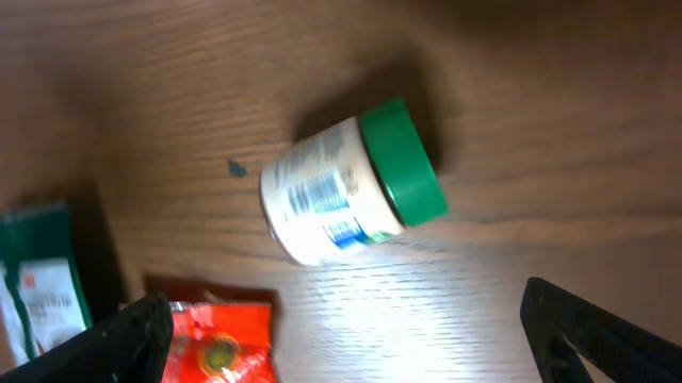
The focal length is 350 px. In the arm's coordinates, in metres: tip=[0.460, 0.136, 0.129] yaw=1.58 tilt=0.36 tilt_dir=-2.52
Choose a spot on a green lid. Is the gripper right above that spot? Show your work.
Green lid: at (396, 152)
Where the gripper would land: (370, 242)
Error right in the picture: about 0.011 m
Error up in the picture: about 0.044 m
Picture right, in the arm's axes = (cos(yaw), sin(yaw)) = (cos(1.58), sin(1.58)) = (-0.009, 1.000)
Picture up, in the arm's axes = (-sin(yaw), cos(yaw)) = (-1.000, -0.009)
Move = error right * picture right + error up * picture up = 0.011 * (-0.009, 1.000) + 0.044 * (-1.000, -0.009) = (-0.044, 0.011) m
New position = tip + move = (0.460, 0.136) + (-0.044, 0.011) = (0.416, 0.147) m
Length of the move = sqrt((-0.044)^2 + 0.011^2) = 0.045 m
Lined up (within 0.02 m)? 0.045 >= 0.02, so no
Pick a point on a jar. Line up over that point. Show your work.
Jar: at (352, 189)
Where the gripper would land: (370, 242)
Error right in the picture: about -0.008 m
Error up in the picture: about 0.027 m
Picture right, in the arm's axes = (cos(yaw), sin(yaw)) = (cos(1.58), sin(1.58)) = (-0.009, 1.000)
Picture up, in the arm's axes = (-sin(yaw), cos(yaw)) = (-1.000, -0.009)
Move = error right * picture right + error up * picture up = -0.008 * (-0.009, 1.000) + 0.027 * (-1.000, -0.009) = (-0.027, -0.008) m
New position = tip + move = (0.460, 0.136) + (-0.027, -0.008) = (0.433, 0.128) m
Length of the move = sqrt((-0.027)^2 + (-0.008)^2) = 0.028 m
Lined up already (within 0.02 m)? 0.028 >= 0.02, so no
